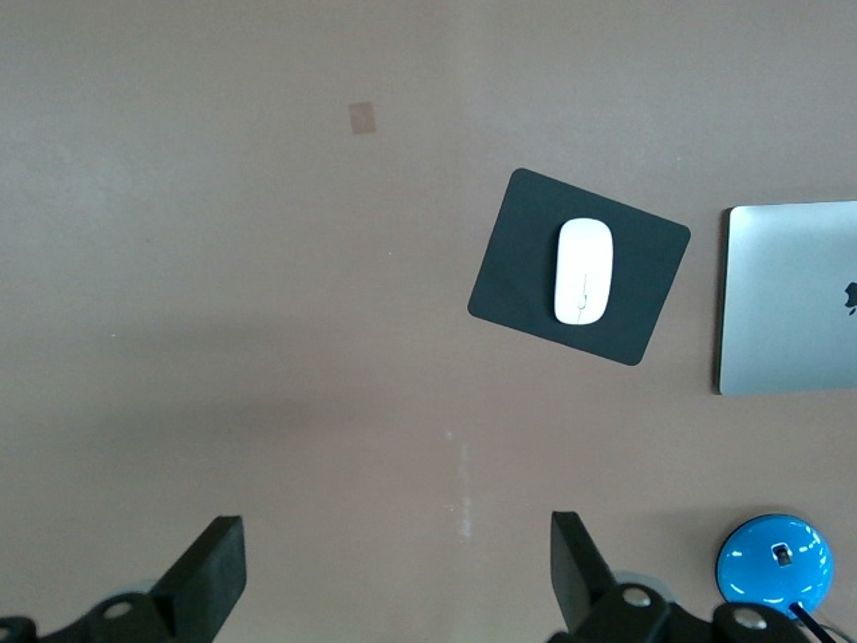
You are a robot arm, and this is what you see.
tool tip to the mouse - 44 cm
